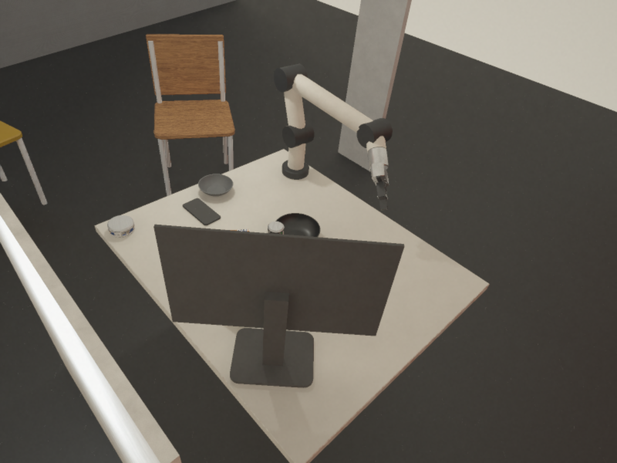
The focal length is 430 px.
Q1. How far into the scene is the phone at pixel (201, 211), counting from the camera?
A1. 1.61m

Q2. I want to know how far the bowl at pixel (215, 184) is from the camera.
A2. 1.75m

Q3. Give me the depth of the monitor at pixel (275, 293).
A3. 1.00m

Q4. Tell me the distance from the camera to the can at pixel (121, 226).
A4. 1.48m

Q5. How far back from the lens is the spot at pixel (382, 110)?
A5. 2.79m

